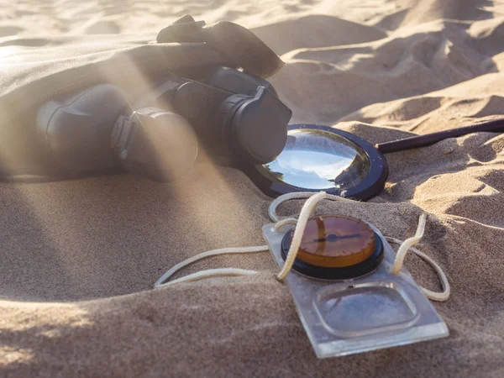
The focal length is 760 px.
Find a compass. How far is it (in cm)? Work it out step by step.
Position in the image: (336, 248)
Opposite edges: (281, 248), (382, 248)
Size in pixels = 382 - 281 = 101 px
Actual size: about 4.8 cm
Distance = focal length * actual size / size in pixels = 760 * 4.8 / 101 = 36.1 cm
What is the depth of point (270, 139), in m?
0.47
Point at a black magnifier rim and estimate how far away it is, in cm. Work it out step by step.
Position in the image: (352, 192)
Opposite edges: (248, 175), (387, 167)
Size in pixels = sqrt((387 - 248)^2 + (175 - 167)^2) = 139 px
Actual size: about 9.5 cm
Distance = focal length * actual size / size in pixels = 760 * 9.5 / 139 = 51.9 cm
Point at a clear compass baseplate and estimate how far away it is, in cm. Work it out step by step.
Position in the image: (357, 296)
Opposite edges: (263, 233), (429, 339)
Size in pixels = sqrt((429 - 263)^2 + (339 - 233)^2) = 197 px
Actual size: about 8.9 cm
Distance = focal length * actual size / size in pixels = 760 * 8.9 / 197 = 34.3 cm
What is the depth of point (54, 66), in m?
0.45
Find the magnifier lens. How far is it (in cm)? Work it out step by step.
Position in the image: (319, 161)
Opposite edges: (263, 165), (370, 163)
Size in pixels = sqrt((370 - 263)^2 + (165 - 163)^2) = 107 px
Actual size: about 7.8 cm
Distance = focal length * actual size / size in pixels = 760 * 7.8 / 107 = 55.4 cm
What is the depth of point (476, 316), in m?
0.37
